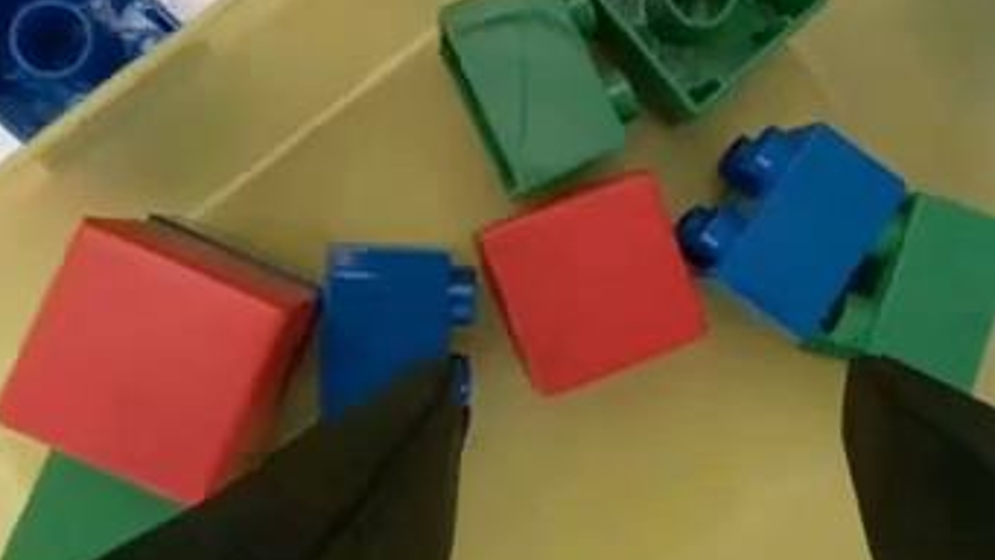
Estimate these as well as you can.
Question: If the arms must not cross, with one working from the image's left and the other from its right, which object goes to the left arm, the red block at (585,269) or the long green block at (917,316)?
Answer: the red block

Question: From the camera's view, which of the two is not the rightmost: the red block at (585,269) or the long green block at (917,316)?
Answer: the red block

